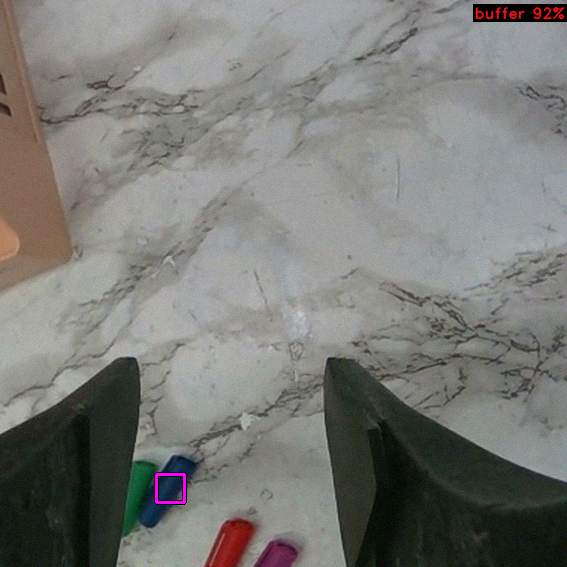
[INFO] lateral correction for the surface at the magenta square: left
